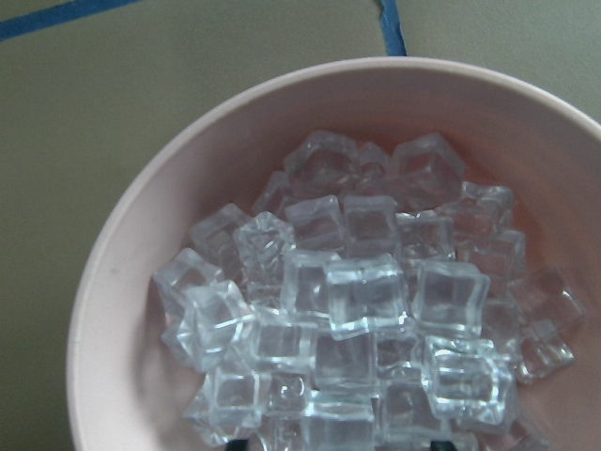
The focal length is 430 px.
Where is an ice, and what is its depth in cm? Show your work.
Location: (449, 298)
Endpoints: (444, 332), (456, 262)
Span in pixels = sqrt((456 - 444)^2 + (332 - 262)^2) = 71 px
Real span: about 2.7 cm
Depth = focal length * real span / span in pixels = 430 * 2.7 / 71 = 16.4 cm
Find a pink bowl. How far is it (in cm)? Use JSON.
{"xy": [520, 138], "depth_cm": 15.0}
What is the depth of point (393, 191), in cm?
18.3
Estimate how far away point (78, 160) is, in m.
0.240
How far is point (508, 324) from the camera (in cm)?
17.8
